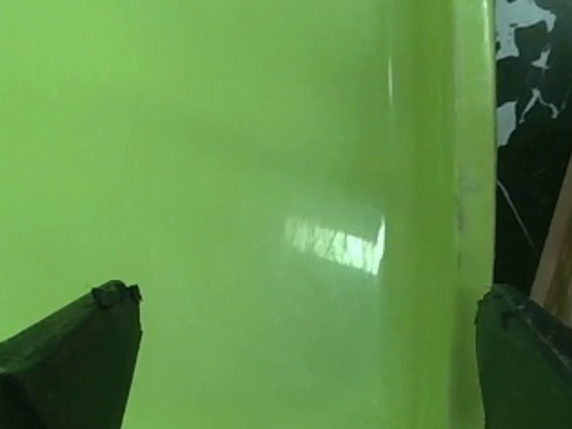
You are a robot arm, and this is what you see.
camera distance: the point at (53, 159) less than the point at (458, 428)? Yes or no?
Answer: No.
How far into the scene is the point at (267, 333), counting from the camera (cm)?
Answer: About 26.8 cm from the camera.
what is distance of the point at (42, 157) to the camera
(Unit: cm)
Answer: Its depth is about 27.0 cm.
